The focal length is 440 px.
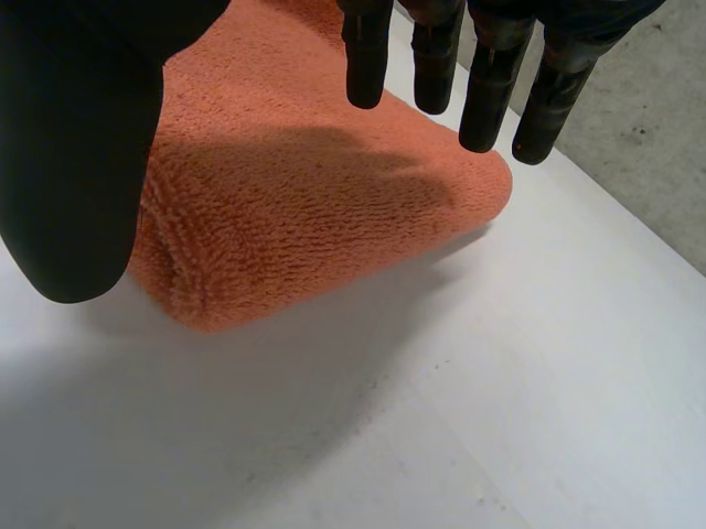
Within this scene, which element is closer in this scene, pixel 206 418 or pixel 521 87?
pixel 206 418

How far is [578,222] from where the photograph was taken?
385mm

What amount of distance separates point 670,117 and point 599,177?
10.0 cm

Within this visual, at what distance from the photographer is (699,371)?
289 mm

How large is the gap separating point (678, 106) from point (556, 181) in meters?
0.213

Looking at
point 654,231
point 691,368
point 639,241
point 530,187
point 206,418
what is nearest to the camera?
point 206,418

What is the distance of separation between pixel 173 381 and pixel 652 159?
2.002ft

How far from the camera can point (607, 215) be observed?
0.466 metres

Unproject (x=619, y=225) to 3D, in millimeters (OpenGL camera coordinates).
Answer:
(290, 38, -463)

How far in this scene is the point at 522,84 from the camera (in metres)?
0.609

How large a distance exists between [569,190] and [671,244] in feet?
0.688

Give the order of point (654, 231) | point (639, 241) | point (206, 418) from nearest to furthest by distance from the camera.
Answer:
point (206, 418) < point (639, 241) < point (654, 231)

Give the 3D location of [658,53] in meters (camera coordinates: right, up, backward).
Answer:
(0.366, 0.246, -0.510)

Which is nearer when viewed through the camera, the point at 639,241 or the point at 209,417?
the point at 209,417

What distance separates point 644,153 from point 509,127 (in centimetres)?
18.1

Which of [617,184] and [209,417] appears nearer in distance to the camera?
[209,417]

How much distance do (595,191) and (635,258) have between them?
130mm

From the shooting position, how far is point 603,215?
0.457 m

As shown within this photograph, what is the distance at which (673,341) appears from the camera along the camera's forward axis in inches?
12.00

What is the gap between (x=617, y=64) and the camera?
53.6 centimetres

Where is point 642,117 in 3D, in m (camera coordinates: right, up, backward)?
(0.363, 0.178, -0.533)

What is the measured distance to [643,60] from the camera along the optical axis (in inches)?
20.44

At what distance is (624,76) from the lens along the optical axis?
534 millimetres
